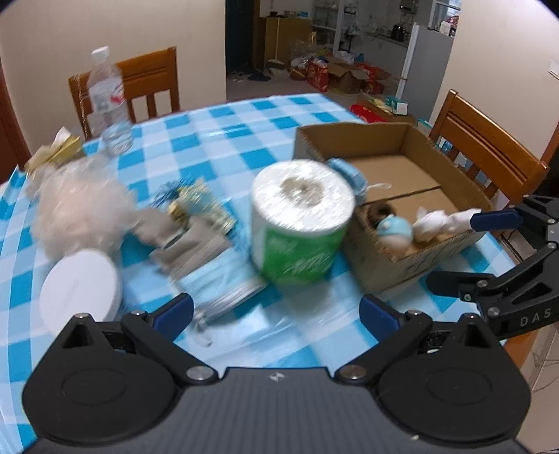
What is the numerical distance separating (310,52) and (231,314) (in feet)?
13.155

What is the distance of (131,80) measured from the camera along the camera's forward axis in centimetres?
67.5

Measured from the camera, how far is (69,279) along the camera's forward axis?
7.59 inches

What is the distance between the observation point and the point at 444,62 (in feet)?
4.581

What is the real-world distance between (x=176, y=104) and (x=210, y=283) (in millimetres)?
812

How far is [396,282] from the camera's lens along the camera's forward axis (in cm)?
28.2

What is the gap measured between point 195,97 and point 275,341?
7.157 feet

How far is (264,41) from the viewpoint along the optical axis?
2.985m

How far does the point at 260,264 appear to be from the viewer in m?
0.278

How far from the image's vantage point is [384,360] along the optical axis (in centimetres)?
6.0

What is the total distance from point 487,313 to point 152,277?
0.320 meters

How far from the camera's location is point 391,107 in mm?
1700

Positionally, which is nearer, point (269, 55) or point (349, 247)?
point (349, 247)

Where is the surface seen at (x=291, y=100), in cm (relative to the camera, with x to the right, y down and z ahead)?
(4.0, -36.7, 64.6)

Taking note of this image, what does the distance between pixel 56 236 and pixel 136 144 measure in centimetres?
33.6

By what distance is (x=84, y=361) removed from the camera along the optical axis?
0.050 metres

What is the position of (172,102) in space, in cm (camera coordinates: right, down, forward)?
(-37.2, -47.0, 78.8)

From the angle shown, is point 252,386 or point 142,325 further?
point 142,325

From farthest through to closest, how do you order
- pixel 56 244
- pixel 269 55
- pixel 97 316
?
pixel 269 55
pixel 56 244
pixel 97 316

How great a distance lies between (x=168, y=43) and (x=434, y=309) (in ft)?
7.075

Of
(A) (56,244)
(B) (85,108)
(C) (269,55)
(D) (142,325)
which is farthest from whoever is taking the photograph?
(C) (269,55)

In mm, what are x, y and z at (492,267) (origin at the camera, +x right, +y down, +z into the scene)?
(362, 55, 325)

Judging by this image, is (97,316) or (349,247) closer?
(97,316)
